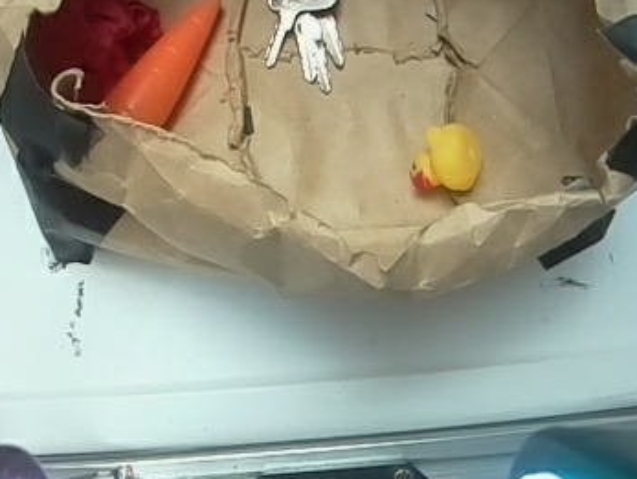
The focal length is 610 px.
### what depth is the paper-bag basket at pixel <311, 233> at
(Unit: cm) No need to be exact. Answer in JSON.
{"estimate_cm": 18}

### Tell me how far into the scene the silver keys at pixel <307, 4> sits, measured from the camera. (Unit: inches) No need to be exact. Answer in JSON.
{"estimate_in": 12}

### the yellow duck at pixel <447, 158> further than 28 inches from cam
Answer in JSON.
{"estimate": false}

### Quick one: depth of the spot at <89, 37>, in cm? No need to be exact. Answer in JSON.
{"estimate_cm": 26}

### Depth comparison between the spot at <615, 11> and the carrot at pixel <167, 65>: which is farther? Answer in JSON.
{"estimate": "carrot at pixel <167, 65>"}

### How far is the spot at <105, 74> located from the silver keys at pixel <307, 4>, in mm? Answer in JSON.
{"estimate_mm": 107}

